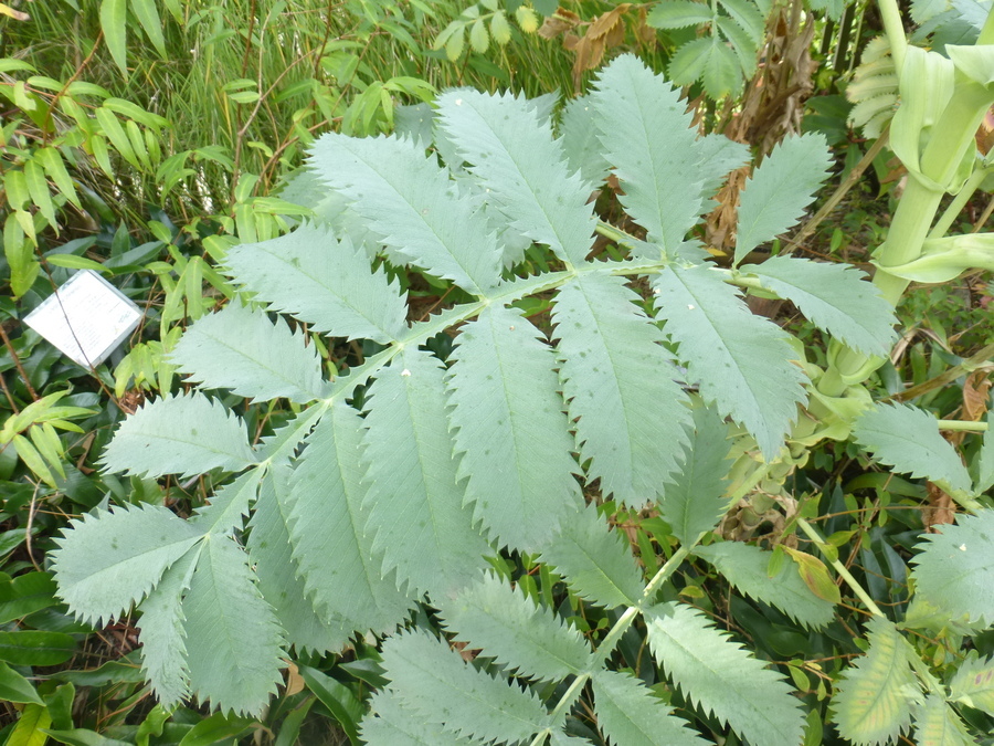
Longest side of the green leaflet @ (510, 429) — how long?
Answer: I'd say 10.1 cm.
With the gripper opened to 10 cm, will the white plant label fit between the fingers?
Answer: yes
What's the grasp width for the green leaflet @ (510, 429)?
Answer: 4.5 cm or so.
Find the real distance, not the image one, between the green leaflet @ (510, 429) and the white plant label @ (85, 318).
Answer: Best guess: 49.1 cm.
